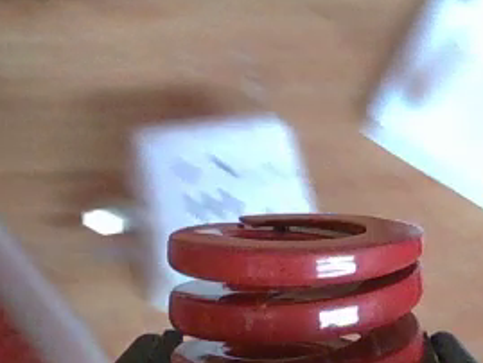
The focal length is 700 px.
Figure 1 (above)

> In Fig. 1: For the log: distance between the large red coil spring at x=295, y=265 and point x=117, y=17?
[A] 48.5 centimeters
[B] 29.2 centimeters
B
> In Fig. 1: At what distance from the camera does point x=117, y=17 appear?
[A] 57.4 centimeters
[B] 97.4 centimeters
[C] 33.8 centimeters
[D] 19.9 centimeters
C
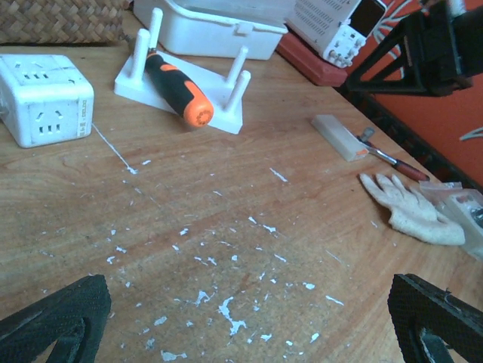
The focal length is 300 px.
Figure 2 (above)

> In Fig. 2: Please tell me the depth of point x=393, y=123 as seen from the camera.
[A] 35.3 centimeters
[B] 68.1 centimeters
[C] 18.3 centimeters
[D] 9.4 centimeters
B
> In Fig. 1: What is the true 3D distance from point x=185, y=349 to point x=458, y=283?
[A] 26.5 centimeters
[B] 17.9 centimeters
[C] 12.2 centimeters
A
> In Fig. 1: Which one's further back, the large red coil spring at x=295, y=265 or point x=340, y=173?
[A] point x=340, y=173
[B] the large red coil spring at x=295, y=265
A
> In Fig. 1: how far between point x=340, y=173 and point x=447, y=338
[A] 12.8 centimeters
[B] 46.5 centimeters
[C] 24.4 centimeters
C
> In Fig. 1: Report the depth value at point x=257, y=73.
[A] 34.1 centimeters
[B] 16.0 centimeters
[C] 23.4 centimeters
A
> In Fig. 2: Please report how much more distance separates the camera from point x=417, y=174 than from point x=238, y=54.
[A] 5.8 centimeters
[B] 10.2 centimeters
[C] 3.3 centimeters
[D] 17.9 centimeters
B
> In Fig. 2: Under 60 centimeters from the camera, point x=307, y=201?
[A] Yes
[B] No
A
